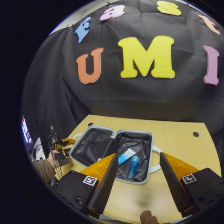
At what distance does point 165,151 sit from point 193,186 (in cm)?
49.5

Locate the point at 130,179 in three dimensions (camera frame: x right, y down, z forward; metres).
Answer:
(0.063, 0.331, 0.352)

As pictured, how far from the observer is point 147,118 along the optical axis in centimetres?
75.8

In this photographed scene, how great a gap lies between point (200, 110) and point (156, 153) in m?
0.50

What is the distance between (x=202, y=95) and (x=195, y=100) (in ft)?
0.24

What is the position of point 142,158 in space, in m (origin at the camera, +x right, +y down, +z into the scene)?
(0.141, 0.255, 0.431)

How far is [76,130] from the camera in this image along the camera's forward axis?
770 millimetres

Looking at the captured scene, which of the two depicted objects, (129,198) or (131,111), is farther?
(131,111)

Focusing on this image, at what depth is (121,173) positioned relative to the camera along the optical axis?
0.40 metres

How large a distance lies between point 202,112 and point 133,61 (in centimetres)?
66.0

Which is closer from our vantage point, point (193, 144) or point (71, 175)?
point (71, 175)

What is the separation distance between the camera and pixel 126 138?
0.59m

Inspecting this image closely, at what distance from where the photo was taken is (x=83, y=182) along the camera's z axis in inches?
2.74

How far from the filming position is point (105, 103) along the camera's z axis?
0.82 meters

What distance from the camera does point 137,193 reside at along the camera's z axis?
291 millimetres

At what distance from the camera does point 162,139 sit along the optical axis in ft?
1.77

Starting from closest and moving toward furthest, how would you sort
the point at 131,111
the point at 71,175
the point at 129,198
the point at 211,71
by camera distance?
1. the point at 71,175
2. the point at 129,198
3. the point at 211,71
4. the point at 131,111
